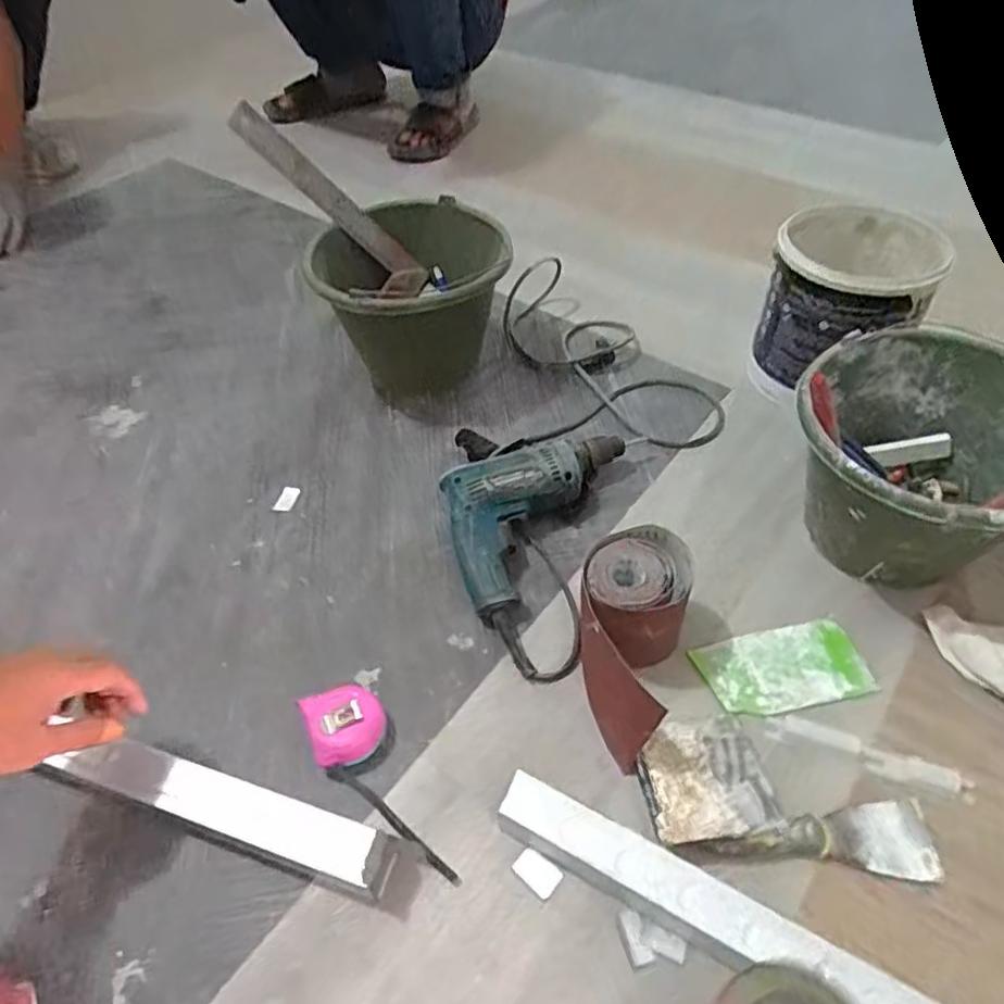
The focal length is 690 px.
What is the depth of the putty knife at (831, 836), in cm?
53.6
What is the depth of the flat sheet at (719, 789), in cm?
57.1
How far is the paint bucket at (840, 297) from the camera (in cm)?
82.8
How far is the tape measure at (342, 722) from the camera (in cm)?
61.2
